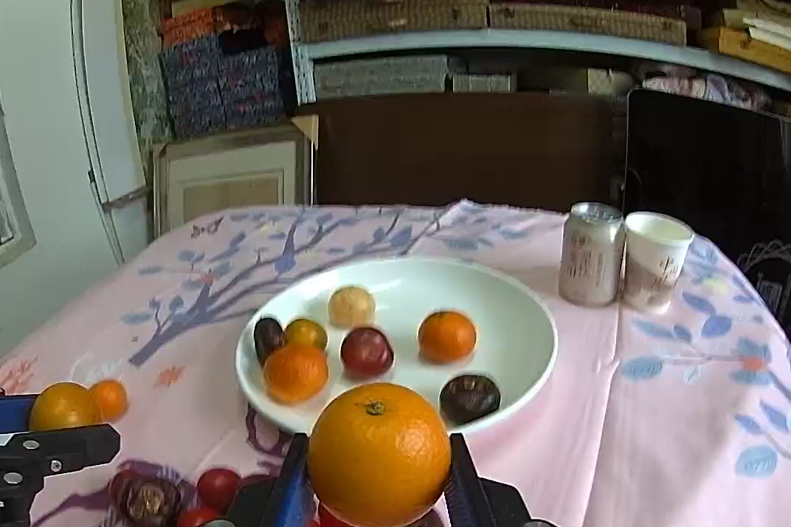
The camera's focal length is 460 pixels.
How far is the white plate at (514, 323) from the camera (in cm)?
37.0
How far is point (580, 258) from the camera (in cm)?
40.8
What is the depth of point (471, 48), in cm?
107.9
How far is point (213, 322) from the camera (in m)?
0.464
